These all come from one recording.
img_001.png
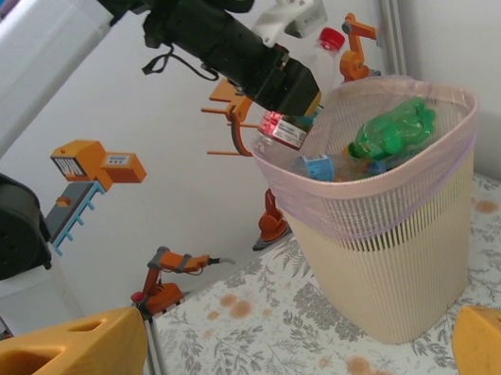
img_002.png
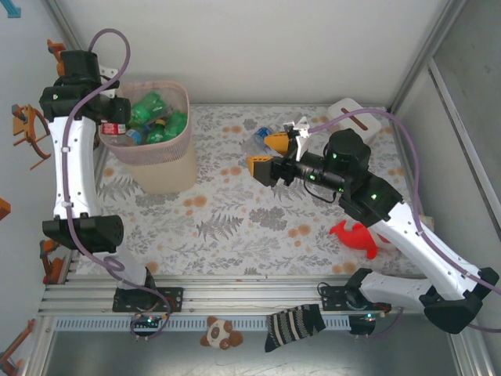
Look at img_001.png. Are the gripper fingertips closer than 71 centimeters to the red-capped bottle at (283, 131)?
yes
